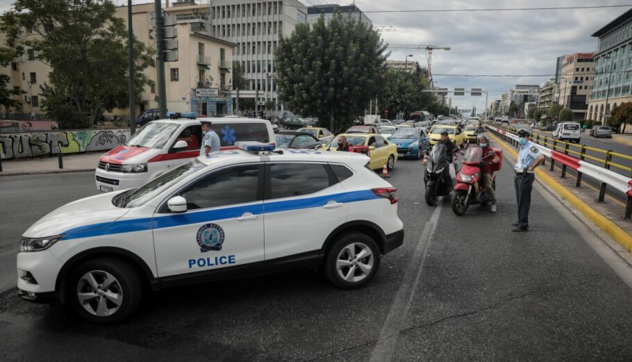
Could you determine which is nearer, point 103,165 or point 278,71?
point 103,165

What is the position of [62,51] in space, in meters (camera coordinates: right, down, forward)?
(-15.05, -7.68, 24.81)

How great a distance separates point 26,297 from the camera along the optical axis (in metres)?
3.88

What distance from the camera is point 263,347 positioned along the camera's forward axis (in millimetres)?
3682

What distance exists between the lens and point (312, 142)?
48.8 feet

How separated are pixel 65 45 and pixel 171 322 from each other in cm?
2666

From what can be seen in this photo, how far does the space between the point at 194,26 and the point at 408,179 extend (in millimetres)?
67979

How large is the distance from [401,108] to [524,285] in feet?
207

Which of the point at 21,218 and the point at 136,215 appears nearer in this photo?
the point at 136,215

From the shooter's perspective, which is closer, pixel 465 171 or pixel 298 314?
pixel 298 314

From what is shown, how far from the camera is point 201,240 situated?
4.20 m

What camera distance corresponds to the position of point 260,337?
152 inches

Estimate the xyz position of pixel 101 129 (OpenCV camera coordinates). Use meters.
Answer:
(-11.88, -2.85, 23.16)

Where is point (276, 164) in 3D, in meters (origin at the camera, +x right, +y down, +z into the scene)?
(-0.44, -0.19, 4.68)

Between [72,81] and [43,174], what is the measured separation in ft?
48.4

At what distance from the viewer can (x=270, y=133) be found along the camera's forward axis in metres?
11.6

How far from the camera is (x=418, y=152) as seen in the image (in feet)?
65.8

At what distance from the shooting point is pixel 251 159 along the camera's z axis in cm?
460

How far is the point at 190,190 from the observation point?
168 inches

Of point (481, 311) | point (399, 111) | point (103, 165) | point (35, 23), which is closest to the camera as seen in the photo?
point (481, 311)

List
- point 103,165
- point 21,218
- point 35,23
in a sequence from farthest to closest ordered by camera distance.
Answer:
point 35,23
point 103,165
point 21,218

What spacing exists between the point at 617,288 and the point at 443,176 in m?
4.88

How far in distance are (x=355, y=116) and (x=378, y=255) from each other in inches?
1061
